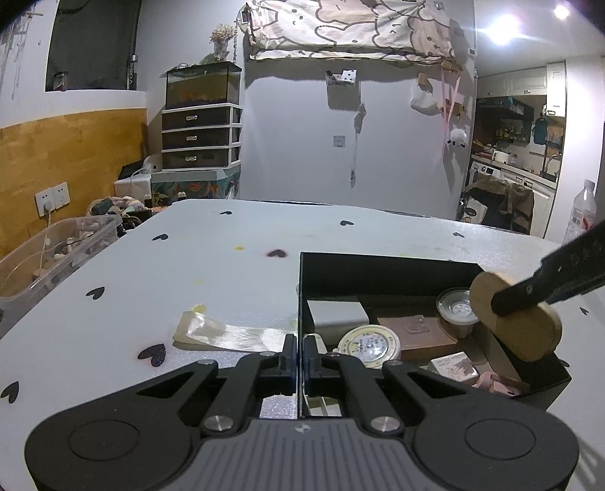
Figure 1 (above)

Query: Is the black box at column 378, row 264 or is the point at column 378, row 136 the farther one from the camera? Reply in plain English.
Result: It's the point at column 378, row 136.
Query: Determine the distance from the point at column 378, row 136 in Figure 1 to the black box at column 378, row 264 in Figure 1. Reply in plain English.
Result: The distance is about 1144 millimetres.
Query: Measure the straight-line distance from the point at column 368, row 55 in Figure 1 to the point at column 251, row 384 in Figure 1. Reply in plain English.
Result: approx 1368 millimetres
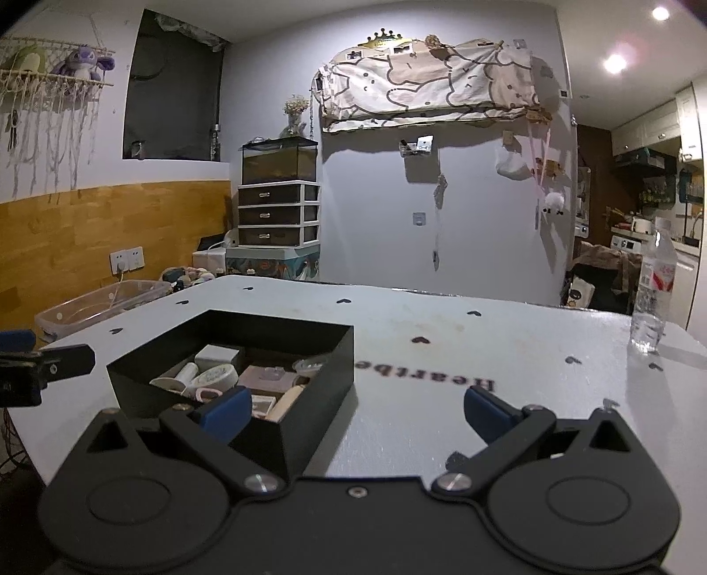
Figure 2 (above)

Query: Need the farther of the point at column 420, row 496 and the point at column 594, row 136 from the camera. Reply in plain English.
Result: The more distant is the point at column 594, row 136.
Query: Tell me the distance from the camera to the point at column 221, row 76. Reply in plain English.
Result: Its depth is about 1435 millimetres.
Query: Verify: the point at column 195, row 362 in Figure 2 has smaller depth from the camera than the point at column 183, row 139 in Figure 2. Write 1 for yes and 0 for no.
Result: 1
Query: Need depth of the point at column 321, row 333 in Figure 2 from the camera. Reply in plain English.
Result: The depth is 360 millimetres.
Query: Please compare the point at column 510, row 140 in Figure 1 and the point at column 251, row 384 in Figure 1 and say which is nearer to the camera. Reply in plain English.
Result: the point at column 251, row 384 in Figure 1
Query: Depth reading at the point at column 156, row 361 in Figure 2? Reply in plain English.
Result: Depth: 308 millimetres.
